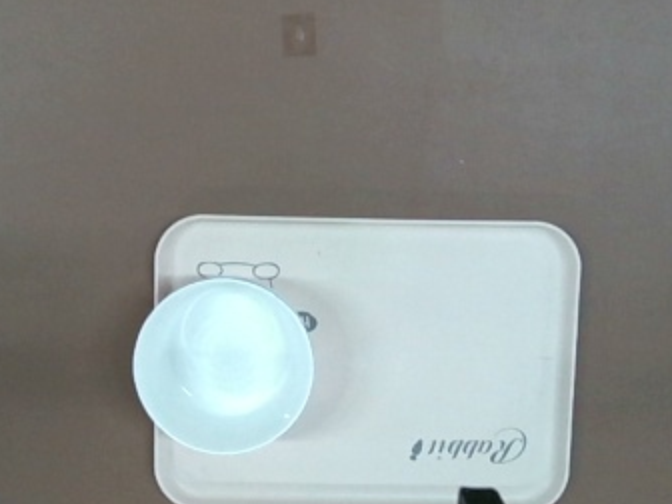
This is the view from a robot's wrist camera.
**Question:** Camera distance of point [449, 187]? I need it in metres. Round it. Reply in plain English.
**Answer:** The estimated depth of point [449, 187] from the camera is 0.56 metres.

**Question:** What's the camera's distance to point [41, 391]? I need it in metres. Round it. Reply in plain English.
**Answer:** The estimated depth of point [41, 391] from the camera is 0.56 metres.

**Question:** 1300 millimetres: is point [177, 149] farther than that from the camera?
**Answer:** Nope.

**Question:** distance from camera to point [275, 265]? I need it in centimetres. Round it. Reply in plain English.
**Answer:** Point [275, 265] sits 56 centimetres from the camera.

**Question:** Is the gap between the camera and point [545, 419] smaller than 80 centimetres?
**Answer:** Yep.

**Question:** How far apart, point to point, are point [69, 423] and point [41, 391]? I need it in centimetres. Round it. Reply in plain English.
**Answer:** The vector from point [69, 423] to point [41, 391] has a length of 3 centimetres.

